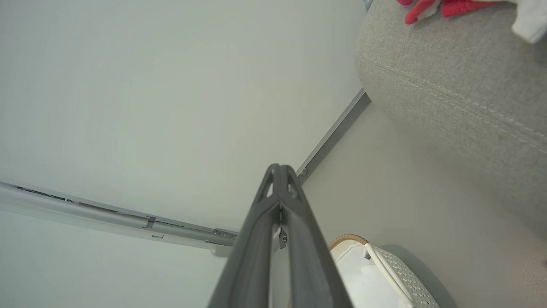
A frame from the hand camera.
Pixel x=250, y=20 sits 0.508 m from the camera.
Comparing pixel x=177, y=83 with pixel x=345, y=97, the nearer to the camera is pixel x=177, y=83.
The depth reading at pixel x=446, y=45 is 0.177 m.
